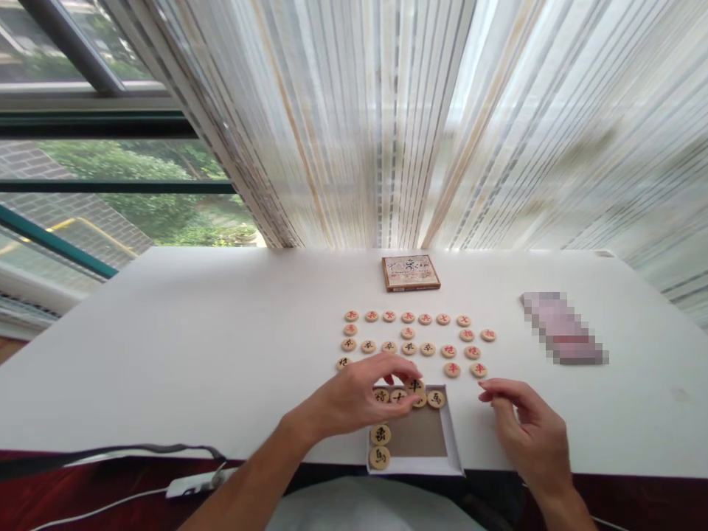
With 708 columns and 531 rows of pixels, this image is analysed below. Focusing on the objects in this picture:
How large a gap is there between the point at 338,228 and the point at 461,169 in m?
0.305

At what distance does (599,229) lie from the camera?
0.496m

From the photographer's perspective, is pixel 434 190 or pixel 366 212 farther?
pixel 366 212

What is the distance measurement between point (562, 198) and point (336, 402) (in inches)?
23.22

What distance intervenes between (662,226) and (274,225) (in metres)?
0.856

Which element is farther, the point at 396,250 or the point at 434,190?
the point at 396,250

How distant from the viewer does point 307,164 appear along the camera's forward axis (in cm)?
39.4

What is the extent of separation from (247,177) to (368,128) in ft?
0.782

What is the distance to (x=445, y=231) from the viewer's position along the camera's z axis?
541 millimetres

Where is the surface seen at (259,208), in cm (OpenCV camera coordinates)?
(-19.9, -16.3, 51.6)

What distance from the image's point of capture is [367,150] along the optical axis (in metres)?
0.385

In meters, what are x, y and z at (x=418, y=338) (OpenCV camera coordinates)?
(0.116, 0.171, 0.401)

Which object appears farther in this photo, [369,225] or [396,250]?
[396,250]

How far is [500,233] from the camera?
522 mm

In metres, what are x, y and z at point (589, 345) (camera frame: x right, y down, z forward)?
(0.398, 0.180, 0.349)

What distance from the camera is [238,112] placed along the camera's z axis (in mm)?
334

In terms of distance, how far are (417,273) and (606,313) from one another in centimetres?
35.2

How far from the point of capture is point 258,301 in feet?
1.703

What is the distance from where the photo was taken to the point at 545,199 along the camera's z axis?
44.0cm

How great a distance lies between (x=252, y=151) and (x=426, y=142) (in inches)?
10.90

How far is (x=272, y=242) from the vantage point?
63.1 cm
